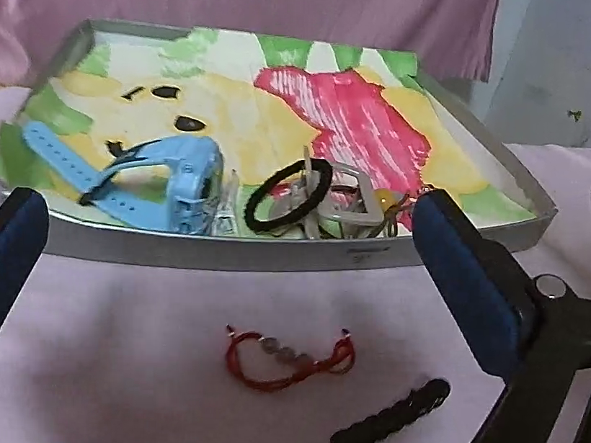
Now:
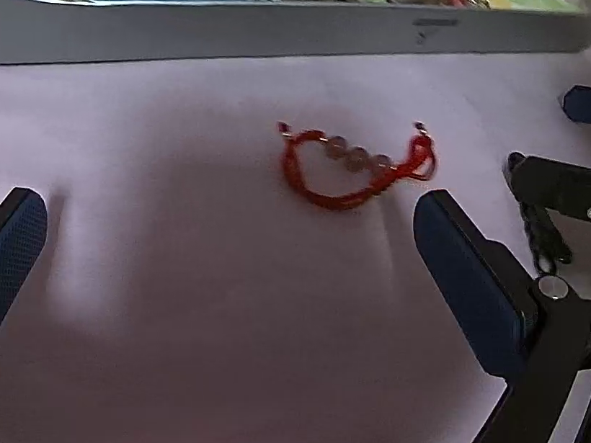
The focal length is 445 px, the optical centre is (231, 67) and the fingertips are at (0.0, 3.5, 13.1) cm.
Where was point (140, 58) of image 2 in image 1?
[127, 263]
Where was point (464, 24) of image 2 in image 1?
[395, 249]
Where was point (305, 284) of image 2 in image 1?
[232, 440]
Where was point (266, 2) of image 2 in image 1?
[227, 235]
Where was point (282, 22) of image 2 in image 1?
[238, 251]
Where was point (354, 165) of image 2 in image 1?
[283, 359]
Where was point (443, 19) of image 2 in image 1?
[375, 247]
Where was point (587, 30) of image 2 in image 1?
[529, 233]
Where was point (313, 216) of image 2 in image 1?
[245, 395]
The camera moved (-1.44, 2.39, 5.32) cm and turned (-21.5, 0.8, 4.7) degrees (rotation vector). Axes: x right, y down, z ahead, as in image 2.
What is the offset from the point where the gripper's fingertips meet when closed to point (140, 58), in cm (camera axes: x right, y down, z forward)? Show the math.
In image 1: (127, 263)
Lens distortion: too large to triangulate
Estimated depth ≈ 16.5 cm
Right of the camera = (x − centre x) × depth / focal length = (140 − 231) × 16.5 / 445 = -3.4 cm
Down from the camera = (y − centre y) × depth / focal length = (58 − 67) × 16.5 / 445 = -0.3 cm
From the fingertips = (right, down, depth) − fingertips = (-3.4, -0.3, 16.5) − (0.0, 3.5, 13.1) = (-3.4, -3.8, 3.4) cm
Between the fingers? no
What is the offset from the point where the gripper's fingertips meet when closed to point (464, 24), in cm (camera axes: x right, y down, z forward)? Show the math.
In image 1: (395, 249)
Lens distortion: large, but it mostly cancels out here
Corrected for the turn = (395, 249) rotated by (21.5, -0.8, -4.7) degrees = (384, 60)
Disparity in x = 384 − 464 = -80 px
Pixels from centre = 384 − 231 = 153 px
Depth = (focal length × move right − pixels from centre × move ahead) / disparity = (445 × (-1.44) − 153 × 5.32) / (-80) = (-640.8 − 813.96) / (-80) = -1454.76 / (-80) = 18.2 cm
Right of the camera ≈ 10.6 cm
Down from the camera ≈ -2.0 cm
From the fingertips = (right, down, depth) − fingertips = (10.6, -2.0, 18.2) − (0.0, 3.5, 13.1) = (10.6, -5.5, 5.1) cm
Between the fingers? no
